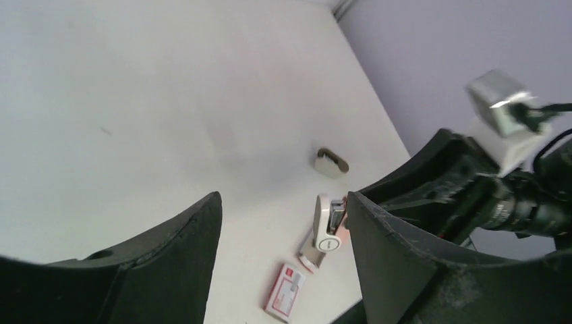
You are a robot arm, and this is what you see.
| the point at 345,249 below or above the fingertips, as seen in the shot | Below. |
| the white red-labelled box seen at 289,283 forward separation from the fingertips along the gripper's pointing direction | 4.6 centimetres. |
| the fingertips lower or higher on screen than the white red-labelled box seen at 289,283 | Higher. |
